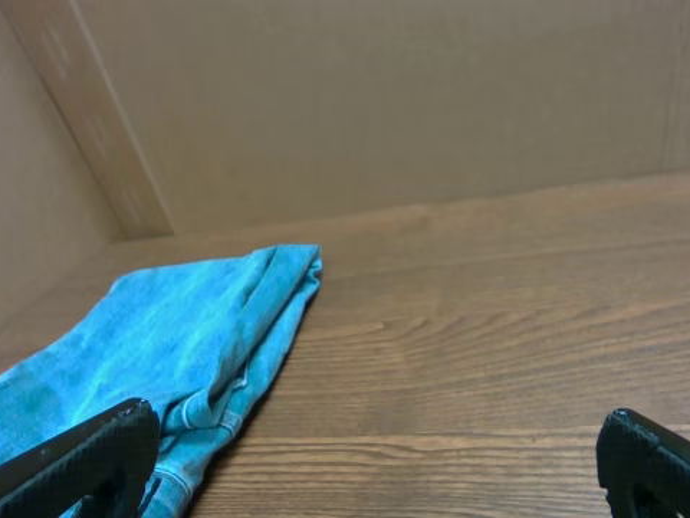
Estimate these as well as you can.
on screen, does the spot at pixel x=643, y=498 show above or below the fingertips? The spot at pixel x=643, y=498 appears below the fingertips in the shot.
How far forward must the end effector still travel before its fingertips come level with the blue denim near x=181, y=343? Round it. About 24 centimeters along the axis.
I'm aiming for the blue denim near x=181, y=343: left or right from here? Pretty sure it's left.
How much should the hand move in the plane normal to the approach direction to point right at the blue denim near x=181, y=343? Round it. Move the gripper 16 centimeters to the left and 15 centimeters down.
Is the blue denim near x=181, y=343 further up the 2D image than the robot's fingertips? Yes.
